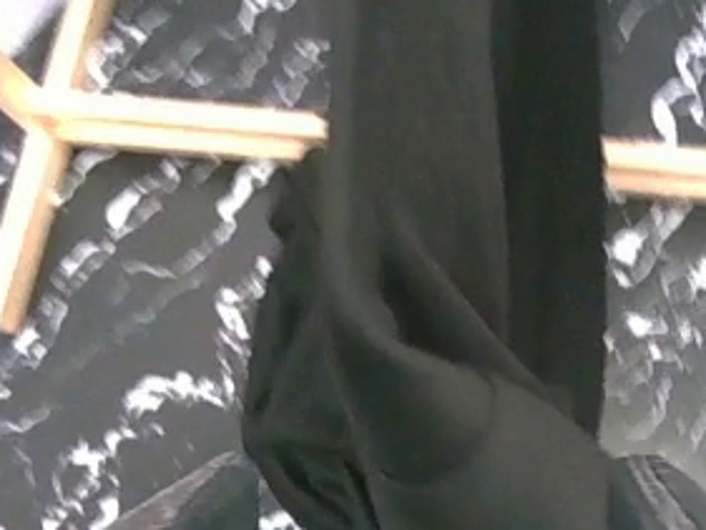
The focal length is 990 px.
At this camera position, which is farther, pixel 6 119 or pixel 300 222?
pixel 6 119

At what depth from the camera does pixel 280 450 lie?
55.0cm

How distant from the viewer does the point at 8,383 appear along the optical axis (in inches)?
24.79

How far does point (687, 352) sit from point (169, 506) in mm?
466

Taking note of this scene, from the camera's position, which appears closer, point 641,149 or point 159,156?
point 641,149

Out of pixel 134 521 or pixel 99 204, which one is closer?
pixel 134 521

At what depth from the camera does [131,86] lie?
68.8 centimetres

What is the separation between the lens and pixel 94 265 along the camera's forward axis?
64.6 centimetres

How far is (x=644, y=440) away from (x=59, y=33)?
0.480m

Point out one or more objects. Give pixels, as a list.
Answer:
- hanging black shirt (435, 247)

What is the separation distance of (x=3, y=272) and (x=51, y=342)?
0.169 feet

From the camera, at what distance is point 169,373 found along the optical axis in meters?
0.607

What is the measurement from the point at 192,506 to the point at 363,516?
404 mm

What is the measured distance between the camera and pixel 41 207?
2.167 feet

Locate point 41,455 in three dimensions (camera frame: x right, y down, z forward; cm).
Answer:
(-18.3, 11.5, 60.7)

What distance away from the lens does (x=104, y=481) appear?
0.592 meters

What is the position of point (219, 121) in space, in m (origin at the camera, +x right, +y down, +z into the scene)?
(-0.077, -0.083, 0.610)

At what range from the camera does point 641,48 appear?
2.015 ft
